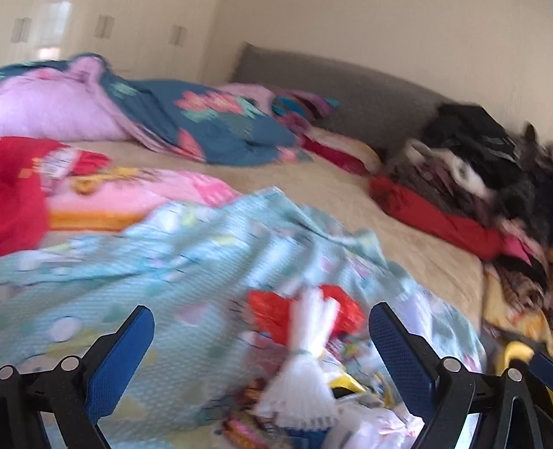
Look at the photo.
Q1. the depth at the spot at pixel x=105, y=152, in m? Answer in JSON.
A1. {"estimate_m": 0.650}

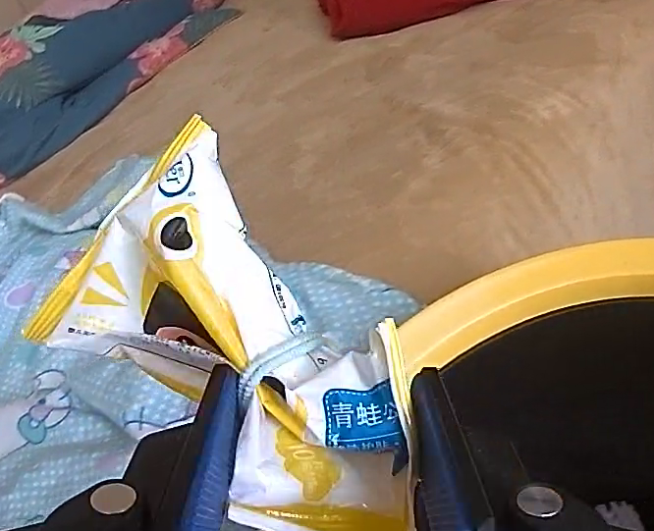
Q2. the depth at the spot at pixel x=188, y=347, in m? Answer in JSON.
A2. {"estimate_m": 0.130}

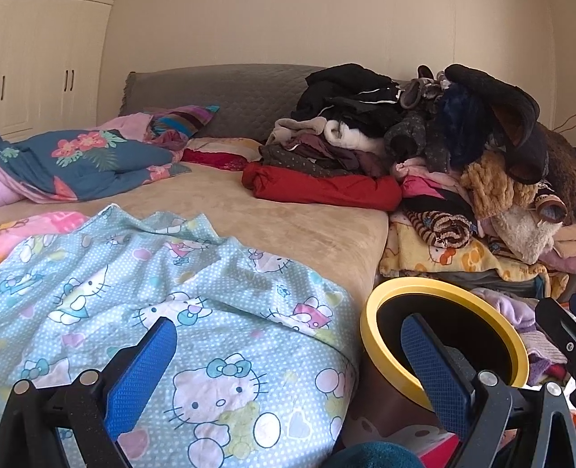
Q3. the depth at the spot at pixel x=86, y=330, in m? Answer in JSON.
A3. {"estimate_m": 0.256}

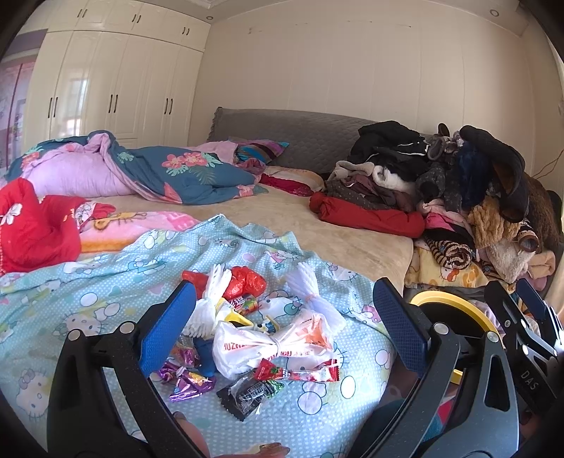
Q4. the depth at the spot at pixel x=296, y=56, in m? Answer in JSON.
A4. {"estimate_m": 1.697}

